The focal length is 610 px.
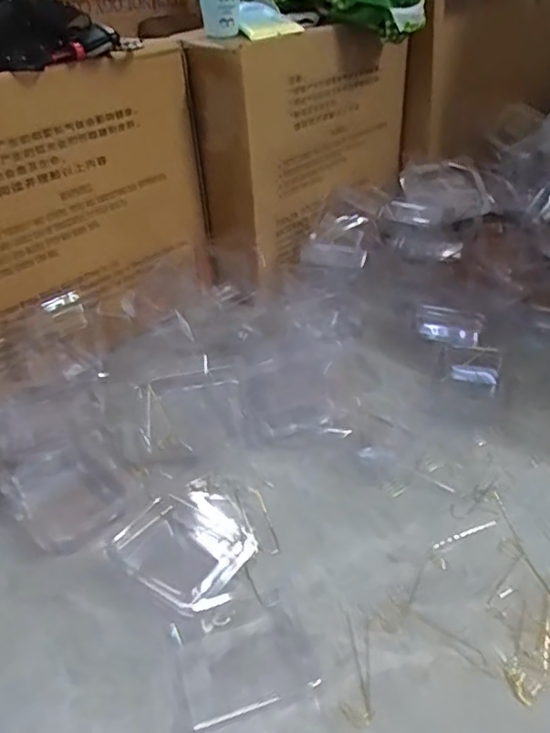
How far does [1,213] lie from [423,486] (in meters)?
0.396

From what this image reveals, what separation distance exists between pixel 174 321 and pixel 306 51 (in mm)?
300

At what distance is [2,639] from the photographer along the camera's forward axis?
15.18 inches

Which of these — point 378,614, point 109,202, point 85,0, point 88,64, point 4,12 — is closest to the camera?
point 378,614

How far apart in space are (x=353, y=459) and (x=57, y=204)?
13.09 inches

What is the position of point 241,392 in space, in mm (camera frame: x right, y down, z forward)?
(-28, 21, 515)

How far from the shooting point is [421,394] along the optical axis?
53.3 cm

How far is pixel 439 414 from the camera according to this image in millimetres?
518

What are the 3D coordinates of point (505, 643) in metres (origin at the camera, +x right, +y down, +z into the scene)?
(0.133, 0.158, 0.364)

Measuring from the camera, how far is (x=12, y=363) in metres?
0.534

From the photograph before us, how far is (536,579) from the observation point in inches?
15.54

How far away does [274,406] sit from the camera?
1.673 feet

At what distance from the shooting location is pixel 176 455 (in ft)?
1.564

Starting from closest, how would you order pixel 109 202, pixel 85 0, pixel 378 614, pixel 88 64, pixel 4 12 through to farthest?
pixel 378 614 → pixel 4 12 → pixel 88 64 → pixel 109 202 → pixel 85 0

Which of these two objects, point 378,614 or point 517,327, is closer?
point 378,614

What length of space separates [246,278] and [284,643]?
1.272 ft

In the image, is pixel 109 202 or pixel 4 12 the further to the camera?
pixel 109 202

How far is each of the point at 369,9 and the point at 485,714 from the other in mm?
603

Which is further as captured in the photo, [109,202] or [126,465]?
[109,202]

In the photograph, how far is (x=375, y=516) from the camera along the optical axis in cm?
44.0

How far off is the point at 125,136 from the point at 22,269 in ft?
0.499

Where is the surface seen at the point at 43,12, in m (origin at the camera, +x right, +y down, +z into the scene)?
(-0.183, -0.279, 0.459)

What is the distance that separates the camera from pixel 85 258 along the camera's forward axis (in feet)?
1.857
